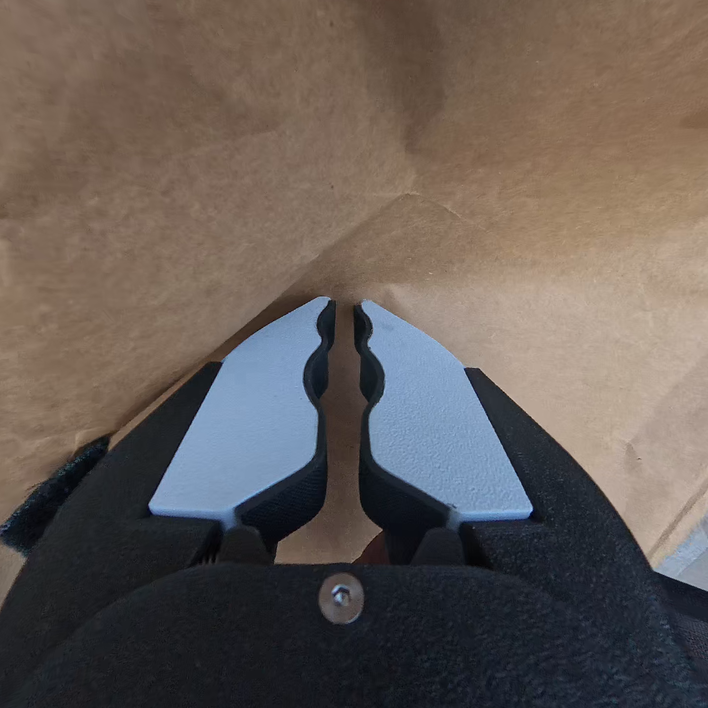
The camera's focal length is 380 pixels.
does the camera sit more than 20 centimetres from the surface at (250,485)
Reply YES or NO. NO
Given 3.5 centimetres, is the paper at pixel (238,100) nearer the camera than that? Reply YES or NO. NO
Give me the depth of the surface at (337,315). 14 centimetres
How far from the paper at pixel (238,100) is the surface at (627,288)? 19 centimetres
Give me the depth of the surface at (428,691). 4 centimetres
